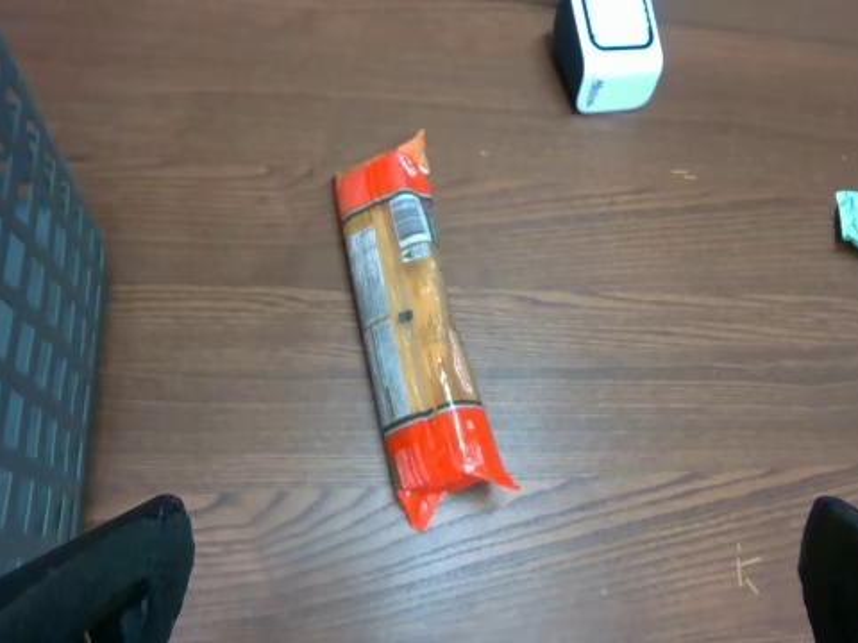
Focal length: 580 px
Sideways, where's the pasta pack at [442, 452] compared to the fingertips? Round it. Say it as you would aloud.
one inch left
Moving forward 7 inches along where it's aimed, does the hand stay short of the barcode at [406, 208]? Answer yes or no.
yes
is it lined up with the barcode at [406, 208] within 1 inch or not
Answer yes or no.
no
What is the projected distance from the fingertips to the pasta pack at [442, 452] along the approach direction? Round it. Say it as you would aloud.
ten inches
